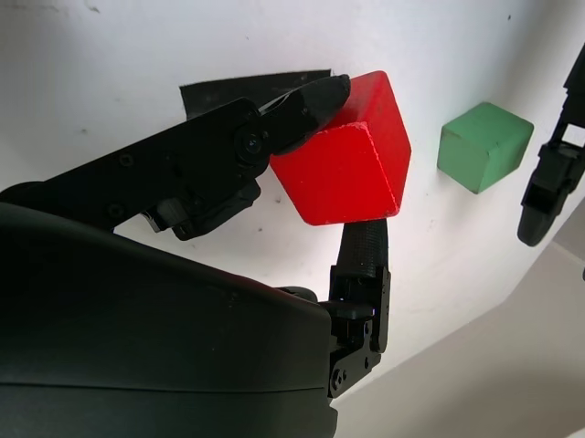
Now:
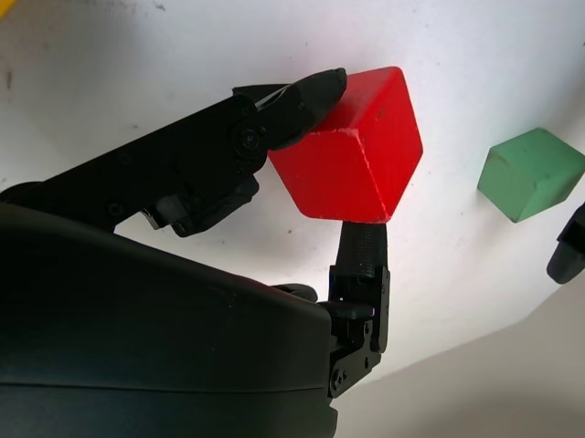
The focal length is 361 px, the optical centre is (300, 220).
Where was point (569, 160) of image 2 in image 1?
[515, 127]
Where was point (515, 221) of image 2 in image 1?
[476, 192]
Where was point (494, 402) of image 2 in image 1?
[491, 382]
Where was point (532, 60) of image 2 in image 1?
[466, 37]
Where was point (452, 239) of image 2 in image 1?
[423, 221]
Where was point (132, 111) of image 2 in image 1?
[80, 119]
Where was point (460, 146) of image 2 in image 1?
[413, 126]
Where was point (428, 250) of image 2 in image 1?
[401, 235]
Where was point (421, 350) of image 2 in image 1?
[412, 340]
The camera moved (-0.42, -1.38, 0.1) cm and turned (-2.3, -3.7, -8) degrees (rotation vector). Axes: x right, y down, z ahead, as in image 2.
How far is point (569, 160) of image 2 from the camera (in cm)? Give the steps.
In image 1: (515, 127)
Lens distortion: small
Without the rotation = (515, 127) rotated by (2.3, 3.7, 8) degrees = (563, 141)
Disparity in y = 141 - 160 = -19 px
Pixels from centre = 141 - 220 = -79 px
Depth = (focal length · move down - pixels from centre · move ahead) / disparity = (361 · (-1.38) - (-79) · 0.1) / (-19) = (-498.18 - (-7.9)) / (-19) = -490.28 / (-19) = 25.8 cm
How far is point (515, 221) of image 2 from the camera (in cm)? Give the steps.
In image 1: (476, 192)
Lens distortion: small
Without the rotation = (476, 192) rotated by (2.3, 3.7, 8) degrees = (510, 204)
Disparity in y = 204 - 221 = -17 px
Pixels from centre = 204 - 220 = -16 px
Depth = (focal length · move down - pixels from centre · move ahead) / disparity = (361 · (-1.38) - (-16) · 0.1) / (-17) = (-498.18 - (-1.6)) / (-17) = -496.58 / (-17) = 29.2 cm
